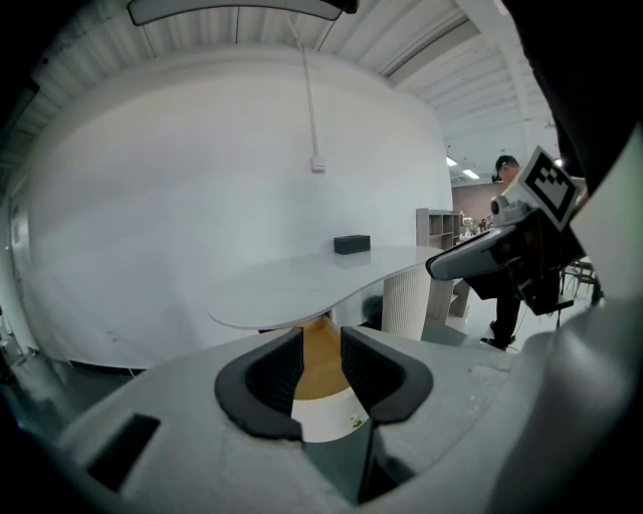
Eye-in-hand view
Need to know how much deeper the spot at (451, 217) is than the spot at (303, 206). [cm] A rough figure will do. Digits only.
=> 54
Tell me: the spot at (436, 340) or the spot at (417, 199), which is nearer the camera?
=> spot at (436, 340)
Distance of the spot at (218, 185) from the lens, in cm? A rough figure will do. Digits only.
=> 72
How far off is the spot at (396, 210) from whoever took this picture, in cm? A rough figure will do. Digits only.
=> 123
